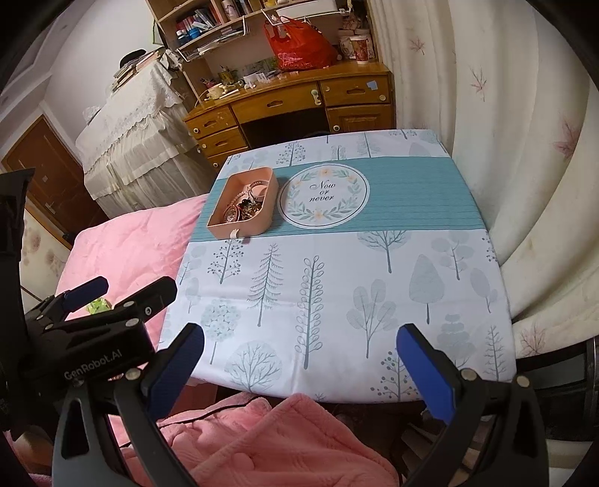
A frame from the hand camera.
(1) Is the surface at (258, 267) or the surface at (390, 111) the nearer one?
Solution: The surface at (258, 267)
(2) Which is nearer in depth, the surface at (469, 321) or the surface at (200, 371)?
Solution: The surface at (469, 321)
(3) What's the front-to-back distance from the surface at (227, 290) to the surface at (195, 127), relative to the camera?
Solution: About 69.9 centimeters
